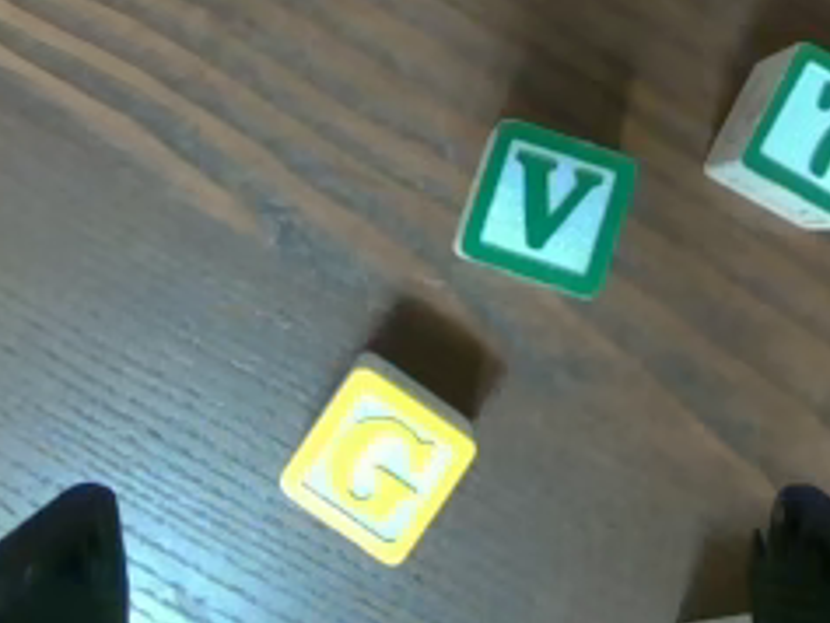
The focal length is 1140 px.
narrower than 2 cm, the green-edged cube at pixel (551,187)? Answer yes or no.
no
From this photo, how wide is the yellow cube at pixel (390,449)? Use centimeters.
3.0 cm
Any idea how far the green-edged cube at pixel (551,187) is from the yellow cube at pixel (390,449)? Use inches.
Approximately 2.4 in.
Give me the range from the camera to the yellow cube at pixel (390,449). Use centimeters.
Estimated at 22.8 cm.
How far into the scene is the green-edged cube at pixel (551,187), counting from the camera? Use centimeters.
23.3 cm, roughly.
